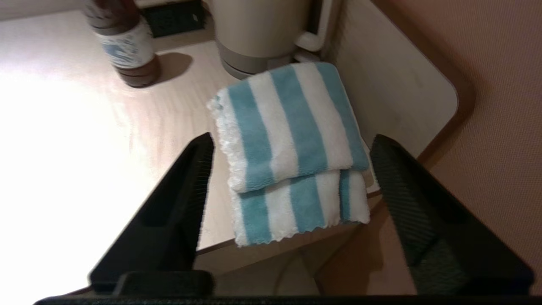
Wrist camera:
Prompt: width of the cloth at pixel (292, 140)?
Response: 6.2 inches.

